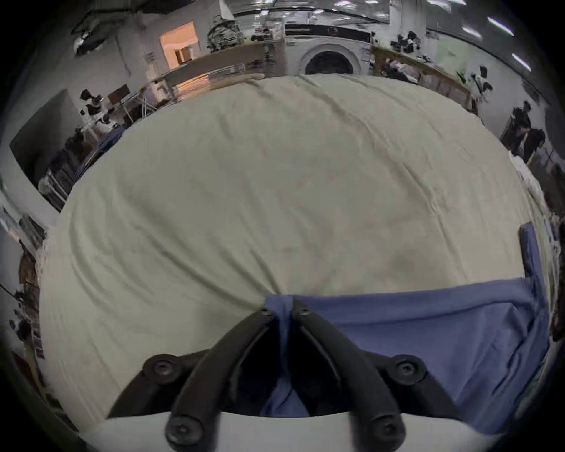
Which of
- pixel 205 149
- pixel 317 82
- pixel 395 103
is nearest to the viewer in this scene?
pixel 205 149

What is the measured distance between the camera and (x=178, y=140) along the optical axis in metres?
0.23

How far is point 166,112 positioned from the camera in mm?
389

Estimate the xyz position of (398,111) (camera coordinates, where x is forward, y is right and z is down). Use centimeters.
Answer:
(23.7, 23.9, -23.6)

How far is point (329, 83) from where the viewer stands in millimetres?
339

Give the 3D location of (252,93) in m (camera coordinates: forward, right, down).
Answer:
(0.326, -0.076, -0.331)

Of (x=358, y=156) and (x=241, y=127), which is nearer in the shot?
(x=358, y=156)

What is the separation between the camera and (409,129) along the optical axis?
0.20 metres

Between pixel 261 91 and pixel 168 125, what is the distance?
24.1 cm

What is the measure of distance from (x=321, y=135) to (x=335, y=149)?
0.03 m

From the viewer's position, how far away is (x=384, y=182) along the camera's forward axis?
15.1cm

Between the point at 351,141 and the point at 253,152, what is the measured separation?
0.12 m

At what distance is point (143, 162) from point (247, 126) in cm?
19.9

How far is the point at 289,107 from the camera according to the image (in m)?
0.25

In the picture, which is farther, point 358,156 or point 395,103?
point 395,103

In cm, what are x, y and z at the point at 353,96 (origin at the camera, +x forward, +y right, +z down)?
(27.6, 15.6, -28.8)

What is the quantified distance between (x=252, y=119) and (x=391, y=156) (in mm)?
212

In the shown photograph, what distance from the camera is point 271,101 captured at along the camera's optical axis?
27.1 cm

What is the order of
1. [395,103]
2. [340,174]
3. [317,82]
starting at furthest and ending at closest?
[317,82]
[395,103]
[340,174]

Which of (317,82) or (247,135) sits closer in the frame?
(247,135)

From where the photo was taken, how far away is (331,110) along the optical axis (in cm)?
23.1

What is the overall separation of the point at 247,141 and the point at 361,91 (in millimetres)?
349

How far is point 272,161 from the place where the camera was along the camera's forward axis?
0.17 metres
